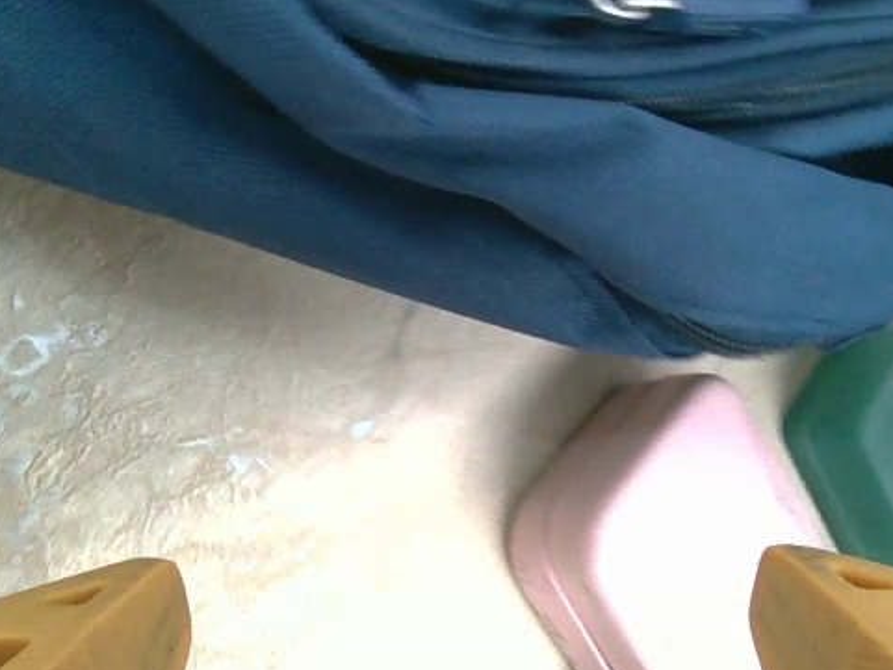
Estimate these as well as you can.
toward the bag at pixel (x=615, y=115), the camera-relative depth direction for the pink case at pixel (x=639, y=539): closer
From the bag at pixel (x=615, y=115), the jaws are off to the left as seen in the photo.
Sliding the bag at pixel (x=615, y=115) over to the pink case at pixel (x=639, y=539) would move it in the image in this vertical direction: down.
